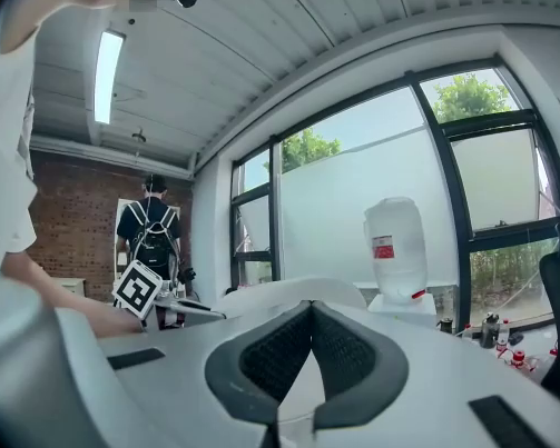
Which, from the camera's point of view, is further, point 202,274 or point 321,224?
point 202,274

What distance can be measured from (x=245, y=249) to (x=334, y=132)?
189.5cm

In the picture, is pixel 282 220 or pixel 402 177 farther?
pixel 282 220

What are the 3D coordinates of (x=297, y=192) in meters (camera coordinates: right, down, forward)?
(0.188, -0.338, 1.792)

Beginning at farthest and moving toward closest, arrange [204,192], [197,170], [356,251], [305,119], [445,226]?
[197,170]
[204,192]
[305,119]
[356,251]
[445,226]

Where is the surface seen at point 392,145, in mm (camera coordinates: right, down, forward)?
(912, -665, 1110)

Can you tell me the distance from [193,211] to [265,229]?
1.796 metres

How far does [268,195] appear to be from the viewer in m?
2.003

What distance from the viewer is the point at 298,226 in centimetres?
175.7

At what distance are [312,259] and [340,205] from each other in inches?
23.62

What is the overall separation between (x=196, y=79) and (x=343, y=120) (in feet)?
5.517

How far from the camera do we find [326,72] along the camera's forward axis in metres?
1.214

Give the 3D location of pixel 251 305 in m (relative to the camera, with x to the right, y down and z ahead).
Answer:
(-0.058, 0.152, 0.304)

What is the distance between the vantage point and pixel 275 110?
1.678 m

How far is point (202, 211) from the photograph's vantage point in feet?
9.105

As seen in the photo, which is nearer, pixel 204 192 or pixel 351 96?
pixel 351 96

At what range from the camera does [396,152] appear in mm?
1085

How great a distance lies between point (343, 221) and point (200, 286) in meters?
2.458

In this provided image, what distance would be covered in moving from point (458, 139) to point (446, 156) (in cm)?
22.7

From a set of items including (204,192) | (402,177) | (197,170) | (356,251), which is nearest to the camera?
(402,177)

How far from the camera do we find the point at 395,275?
0.587 meters

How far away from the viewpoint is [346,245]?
53.69 inches

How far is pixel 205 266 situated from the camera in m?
2.523
